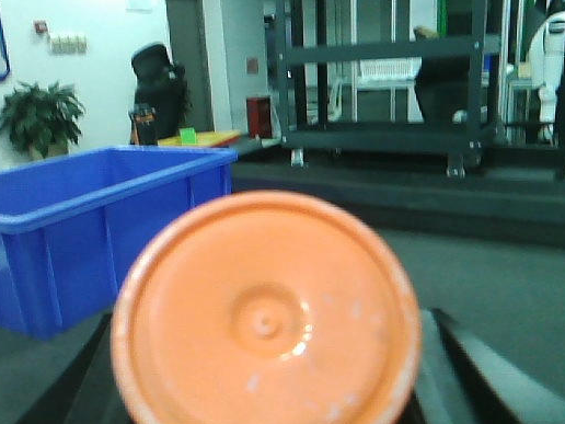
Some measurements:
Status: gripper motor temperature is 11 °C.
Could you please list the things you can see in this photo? I can see a round orange object, a blue bin, a green potted plant, a dark metal frame and part of a white robot-like machine.
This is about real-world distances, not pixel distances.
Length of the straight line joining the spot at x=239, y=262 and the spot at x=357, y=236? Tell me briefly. approx 2.3 cm
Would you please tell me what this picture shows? It shows a close-up view from a gripper in an indoor workspace, with a rounded object in front and a table, a bin and a frame behind it.
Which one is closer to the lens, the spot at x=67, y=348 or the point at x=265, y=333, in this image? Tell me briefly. the point at x=265, y=333
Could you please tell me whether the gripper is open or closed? It appears partly open, around an object.
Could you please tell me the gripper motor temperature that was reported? The reported gripper motor temperature is 11 °C.
